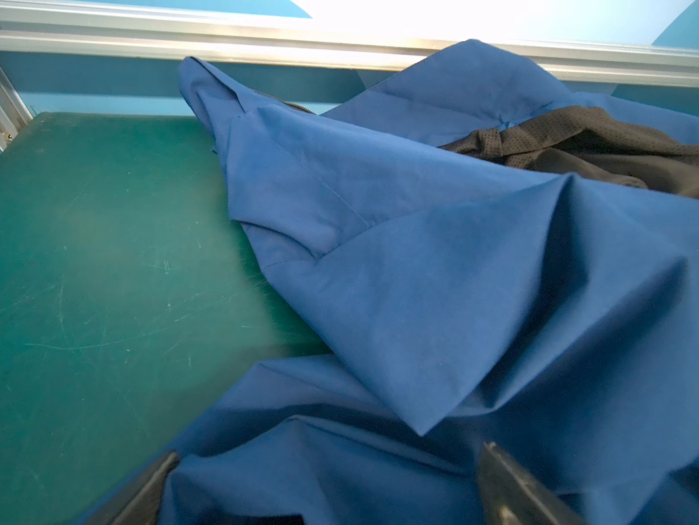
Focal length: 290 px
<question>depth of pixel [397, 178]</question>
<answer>15.0 cm</answer>
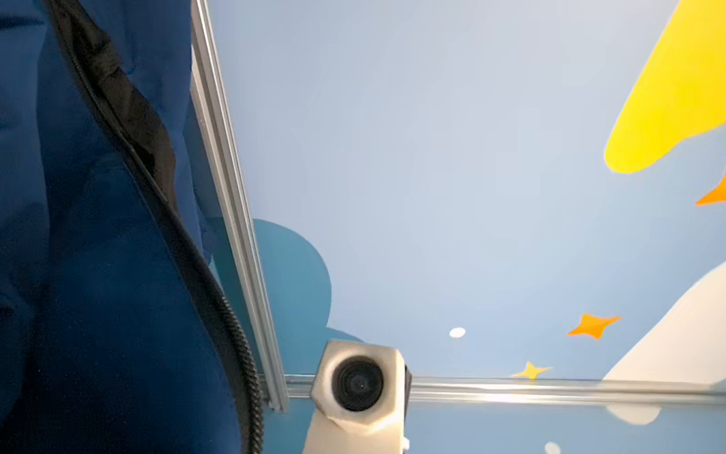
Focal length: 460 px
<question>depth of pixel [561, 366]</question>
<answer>90.5 cm</answer>
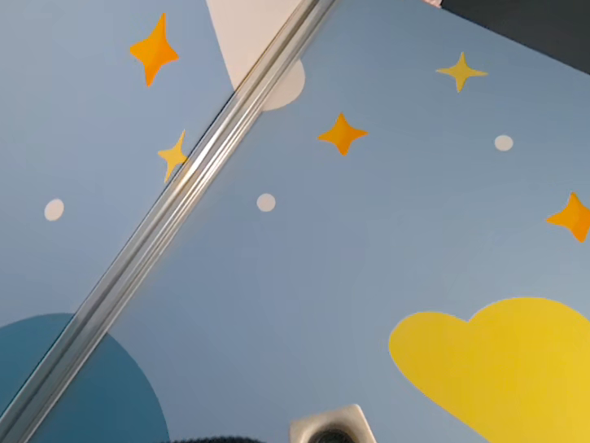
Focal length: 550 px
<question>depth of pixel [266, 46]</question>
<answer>80.4 cm</answer>
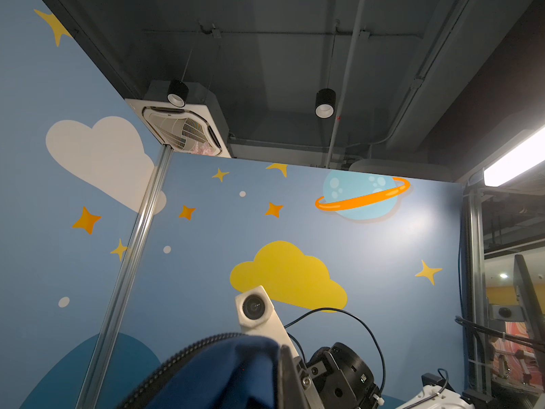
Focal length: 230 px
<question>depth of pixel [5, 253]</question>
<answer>42.9 cm</answer>
